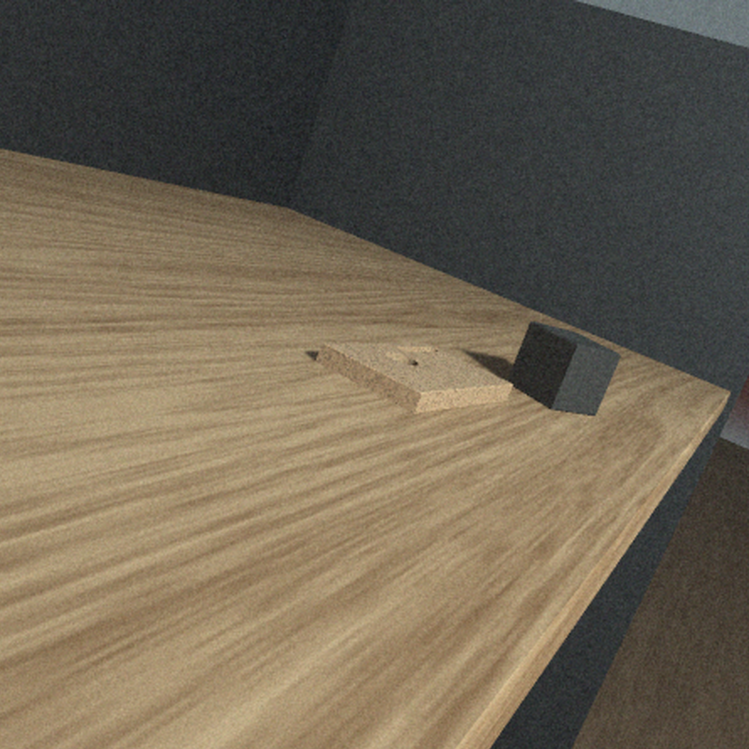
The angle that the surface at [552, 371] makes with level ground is 90 degrees.
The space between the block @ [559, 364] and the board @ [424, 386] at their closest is 38 millimetres.
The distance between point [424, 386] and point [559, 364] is 149 millimetres.
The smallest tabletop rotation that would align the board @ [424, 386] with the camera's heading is 30 degrees.
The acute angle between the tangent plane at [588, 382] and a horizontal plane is 90 degrees.
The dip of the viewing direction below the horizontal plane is 14 degrees.
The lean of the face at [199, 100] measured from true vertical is 0 degrees.
